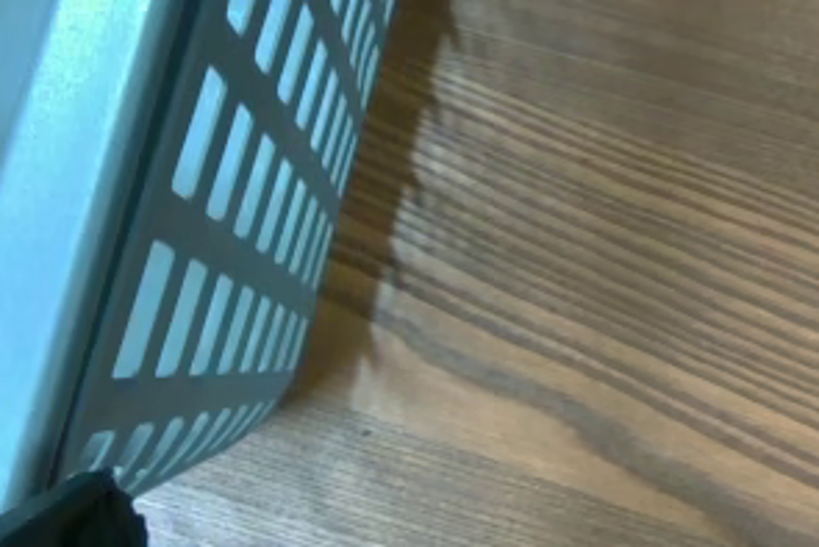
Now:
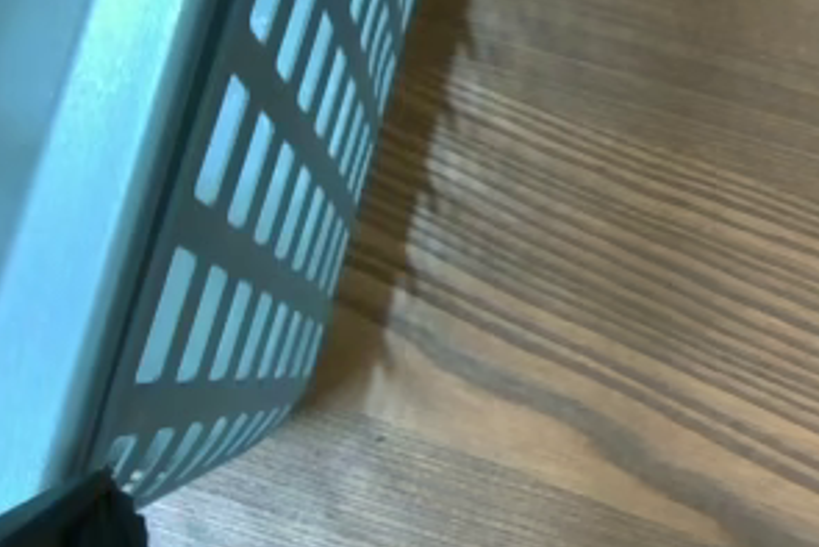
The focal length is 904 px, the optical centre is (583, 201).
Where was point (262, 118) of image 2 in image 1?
[241, 110]
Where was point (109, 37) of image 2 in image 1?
[78, 27]
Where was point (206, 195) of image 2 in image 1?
[184, 188]
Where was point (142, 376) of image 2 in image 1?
[120, 371]
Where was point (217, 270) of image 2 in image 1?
[197, 264]
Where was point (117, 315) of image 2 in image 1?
[89, 308]
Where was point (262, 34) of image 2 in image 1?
[239, 25]
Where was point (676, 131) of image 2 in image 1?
[661, 123]
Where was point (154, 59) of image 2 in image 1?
[124, 49]
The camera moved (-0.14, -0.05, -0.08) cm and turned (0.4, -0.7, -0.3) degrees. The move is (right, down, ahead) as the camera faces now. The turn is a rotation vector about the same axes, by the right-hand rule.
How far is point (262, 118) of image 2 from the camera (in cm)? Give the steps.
Same point in image 1: (241, 110)
Lens distortion: small
With the camera's turn undone = (241, 110) rotated by (-0.4, 0.7, 0.3) degrees = (254, 115)
Disparity in x = 254 - 262 = -8 px, too small to triangulate
Depth by eye ≈ 19.8 cm
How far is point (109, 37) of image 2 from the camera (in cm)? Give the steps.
Same point in image 1: (78, 27)
Lens distortion: small
With the camera's turn undone = (78, 27) rotated by (-0.4, 0.7, 0.3) degrees = (94, 32)
Disparity in x = 94 - 109 = -15 px
Pixels from centre = 94 - 583 = -489 px
Depth = (focal length · move right - pixels from centre · move ahead) / disparity = (904 · (-0.14) - (-489) · (-0.08)) / (-15) = (-126.56 - 39.12) / (-15) = -165.68 / (-15) = 11.0 cm
